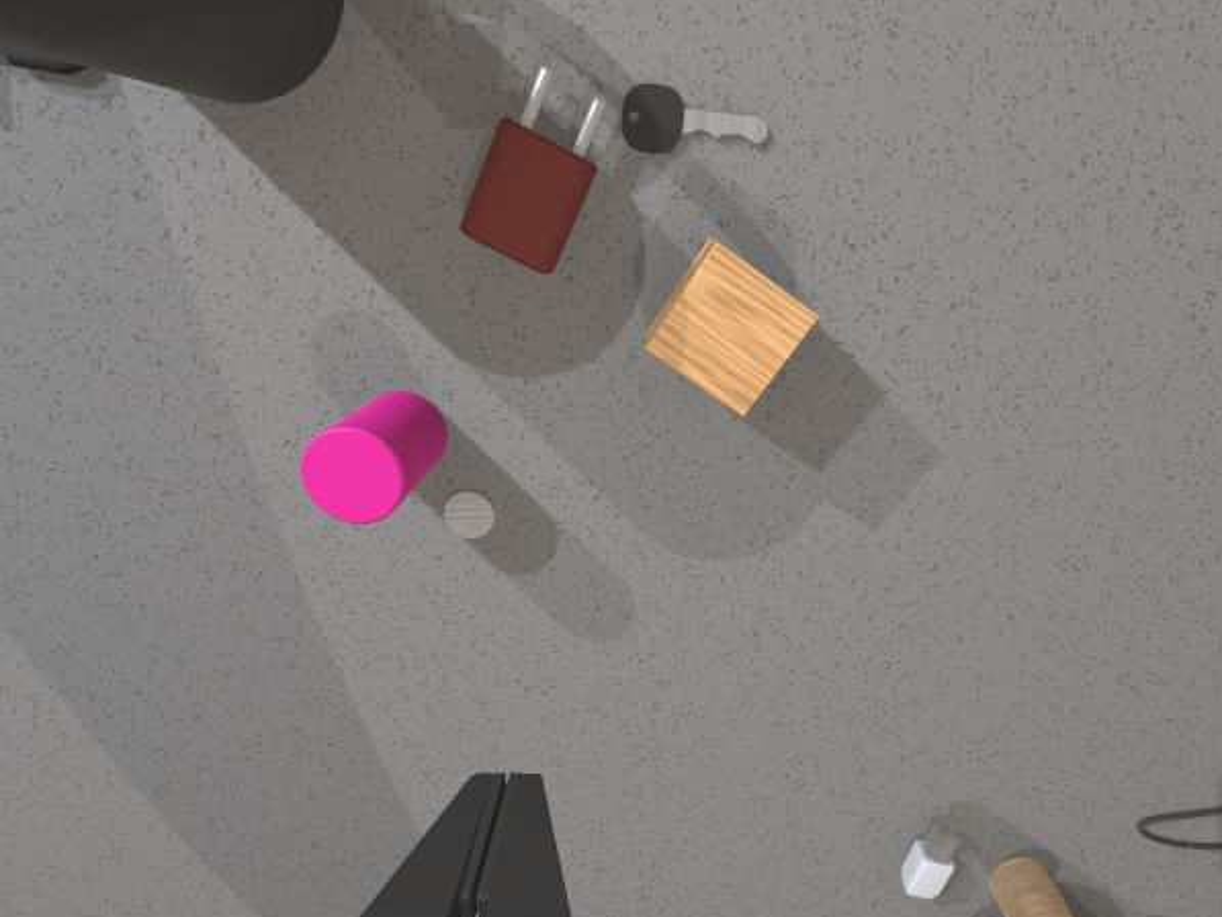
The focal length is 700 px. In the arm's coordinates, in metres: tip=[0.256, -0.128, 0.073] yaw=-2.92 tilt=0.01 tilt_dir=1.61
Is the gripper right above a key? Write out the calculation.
Key: at (678, 121)
Going straight down, the gripper lands at: (597, 454)
Offset right in the image ≈ 0.032 m
Offset up in the image ≈ 0.119 m
Image right, in the arm's axes = (cos(yaw), sin(yaw)) = (cos(-2.92), sin(-2.92)) = (-0.976, -0.220)
Image up, in the arm's axes = (-sin(yaw), cos(yaw)) = (0.220, -0.976)
Move = offset right * image right + offset up * image up = 0.032 * (-0.976, -0.220) + 0.119 * (0.220, -0.976) = (-0.005, -0.123) m
Target = tip + move = (0.256, -0.128) + (-0.005, -0.123) = (0.251, -0.251) m
Distance to move = sqrt((-0.005)^2 + (-0.123)^2) = 0.123 m
Lined up (within 0.02 m)? 0.123 >= 0.02, so no
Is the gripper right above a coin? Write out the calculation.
Coin: at (469, 514)
Going straight down, the gripper lands at: (597, 454)
Offset right in the image ≈ -0.053 m
Offset up in the image ≈ -0.026 m
Image right, in the arm's axes = (cos(yaw), sin(yaw)) = (cos(-2.92), sin(-2.92)) = (-0.976, -0.220)
Image up, in the arm's axes = (-sin(yaw), cos(yaw)) = (0.220, -0.976)
Move = offset right * image right + offset up * image up = -0.053 * (-0.976, -0.220) + (-0.026) * (0.220, -0.976) = (0.046, 0.037) m
Target = tip + move = (0.256, -0.128) + (0.046, 0.037) = (0.302, -0.091) m
Distance to move = sqrt(0.046^2 + 0.037^2) = 0.059 m
Lined up (within 0.02 m)? 0.059 >= 0.02, so no
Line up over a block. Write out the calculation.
Block: at (727, 328)
Going straight down, the gripper lands at: (597, 454)
Offset right in the image ≈ 0.047 m
Offset up in the image ≈ 0.056 m
Image right, in the arm's axes = (cos(yaw), sin(yaw)) = (cos(-2.92), sin(-2.92)) = (-0.976, -0.220)
Image up, in the arm's axes = (-sin(yaw), cos(yaw)) = (0.220, -0.976)
Move = offset right * image right + offset up * image up = 0.047 * (-0.976, -0.220) + 0.056 * (0.220, -0.976) = (-0.034, -0.065) m
Target = tip + move = (0.256, -0.128) + (-0.034, -0.065) = (0.222, -0.193) m
Distance to move = sqrt((-0.034)^2 + (-0.065)^2) = 0.073 m
Lined up before the move (within 0.02 m)? 0.073 >= 0.02, so no
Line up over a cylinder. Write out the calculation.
Cylinder: at (373, 457)
Going straight down, the gripper lands at: (597, 454)
Offset right in the image ≈ -0.067 m
Offset up in the image ≈ 0.016 m
Image right, in the arm's axes = (cos(yaw), sin(yaw)) = (cos(-2.92), sin(-2.92)) = (-0.976, -0.220)
Image up, in the arm's axes = (-sin(yaw), cos(yaw)) = (0.220, -0.976)
Move = offset right * image right + offset up * image up = -0.067 * (-0.976, -0.220) + 0.016 * (0.220, -0.976) = (0.069, -0.001) m
Target = tip + move = (0.256, -0.128) + (0.069, -0.001) = (0.325, -0.129) m
Distance to move = sqrt(0.069^2 + (-0.001)^2) = 0.069 m
Lined up before the move (within 0.02 m)? 0.069 >= 0.02, so no
